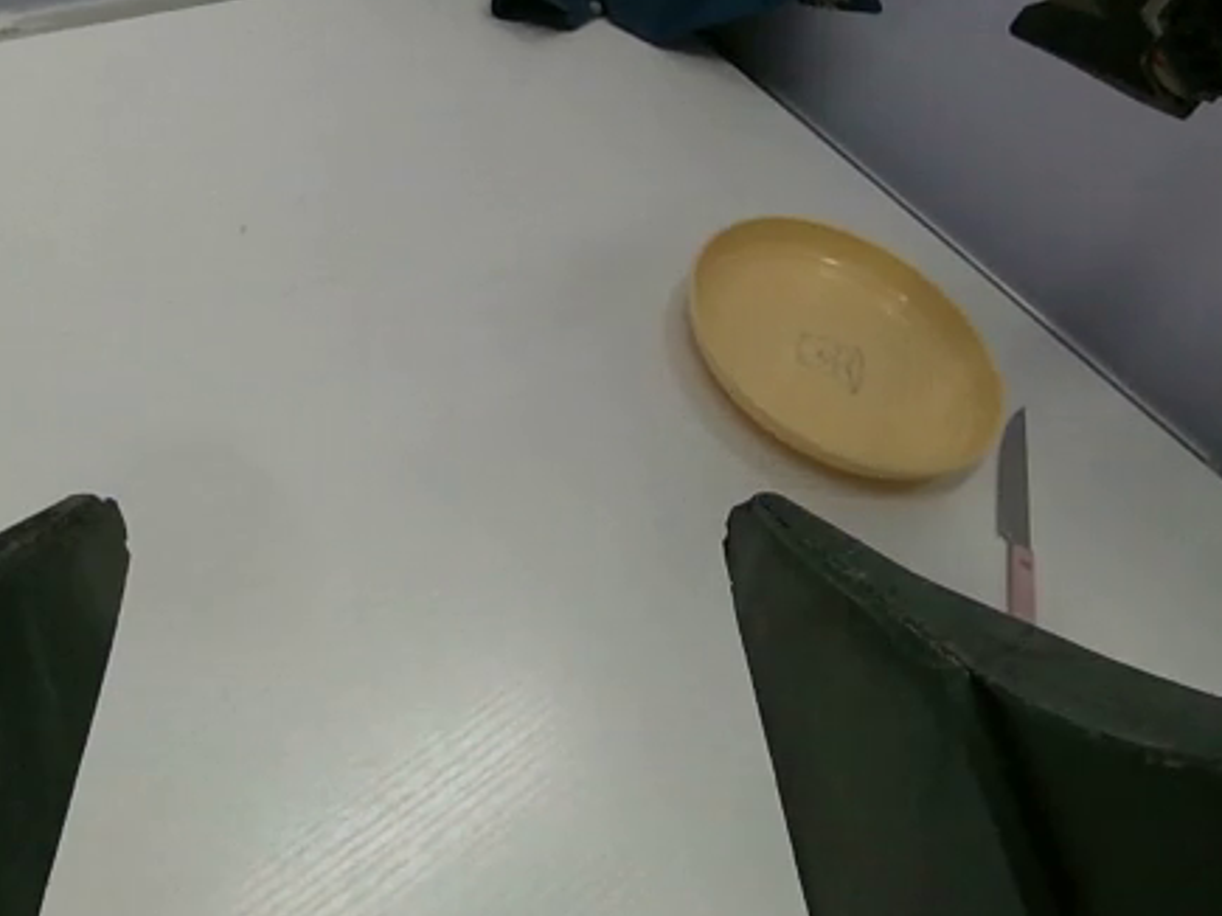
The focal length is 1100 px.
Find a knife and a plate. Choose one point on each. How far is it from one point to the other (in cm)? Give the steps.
Knife: pixel (1012, 453), depth ≈ 64.7 cm
Plate: pixel (827, 335), depth ≈ 66.3 cm
Offset across the image ≈ 12.7 cm
Depth offset = 66.3 − 64.7 = 1.6 cm
Total distance = √(offset across the image² + depth offset²) = √(12.7² + 1.6²) = 12.8 cm
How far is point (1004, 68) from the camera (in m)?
0.760
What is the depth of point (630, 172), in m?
0.725
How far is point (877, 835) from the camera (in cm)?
9.7
